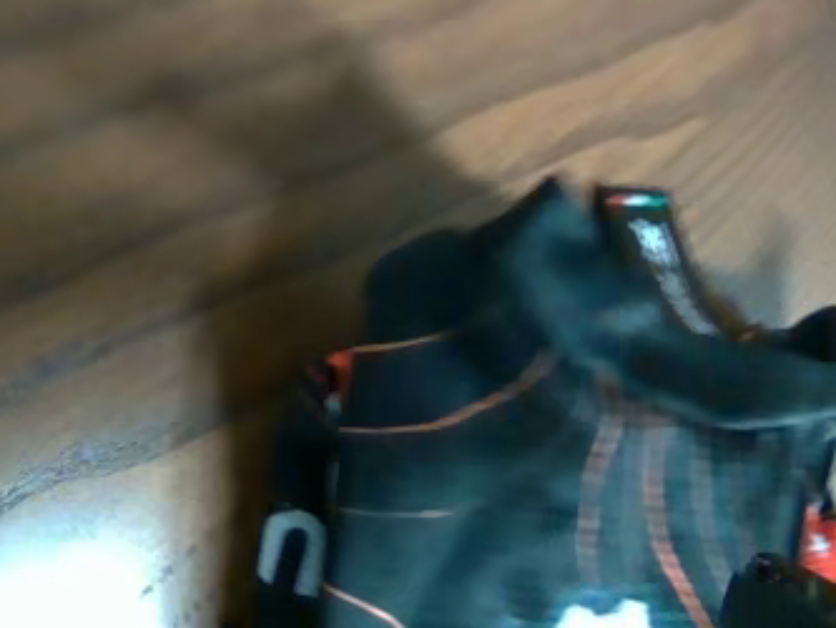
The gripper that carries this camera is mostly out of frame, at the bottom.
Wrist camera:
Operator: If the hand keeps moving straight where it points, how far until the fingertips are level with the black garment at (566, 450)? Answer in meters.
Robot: 0.028 meters.
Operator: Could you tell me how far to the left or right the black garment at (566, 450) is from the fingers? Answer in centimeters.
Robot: Right 3.3 centimeters.
